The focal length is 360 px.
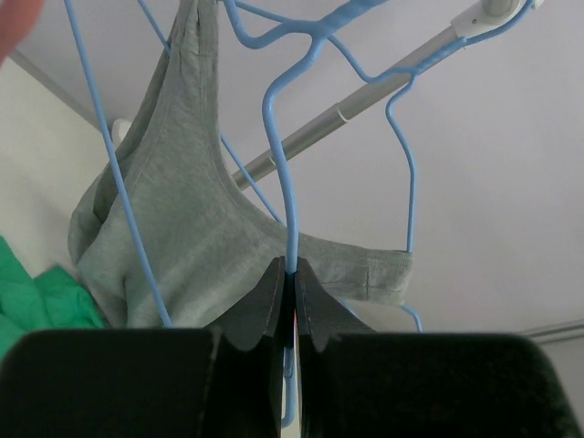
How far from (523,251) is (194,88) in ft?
2.175

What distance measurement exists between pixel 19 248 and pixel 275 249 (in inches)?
12.23

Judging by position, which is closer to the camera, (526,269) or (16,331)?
(16,331)

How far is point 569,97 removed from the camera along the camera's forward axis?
0.464 m

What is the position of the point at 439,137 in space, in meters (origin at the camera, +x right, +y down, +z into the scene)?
(0.214, -0.129, 0.526)

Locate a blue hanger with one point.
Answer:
[291, 239]

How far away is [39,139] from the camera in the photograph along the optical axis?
0.468m

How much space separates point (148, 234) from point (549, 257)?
71.1 centimetres

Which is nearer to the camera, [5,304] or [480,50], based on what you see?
[5,304]

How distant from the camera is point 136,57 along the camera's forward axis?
0.495 meters

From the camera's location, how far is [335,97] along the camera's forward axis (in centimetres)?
50.0

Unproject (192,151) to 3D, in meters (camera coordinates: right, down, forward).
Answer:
(-0.087, -0.062, 0.304)

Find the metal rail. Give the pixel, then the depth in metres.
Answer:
(365, 96), 0.334 metres

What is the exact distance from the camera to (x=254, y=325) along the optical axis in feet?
0.264

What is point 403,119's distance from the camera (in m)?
0.512

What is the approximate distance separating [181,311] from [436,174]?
438 millimetres

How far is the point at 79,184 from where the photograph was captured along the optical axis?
1.590 feet

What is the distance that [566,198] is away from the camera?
0.576m

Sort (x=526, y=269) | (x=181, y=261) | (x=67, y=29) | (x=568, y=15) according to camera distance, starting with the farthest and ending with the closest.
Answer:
(x=526, y=269), (x=67, y=29), (x=568, y=15), (x=181, y=261)
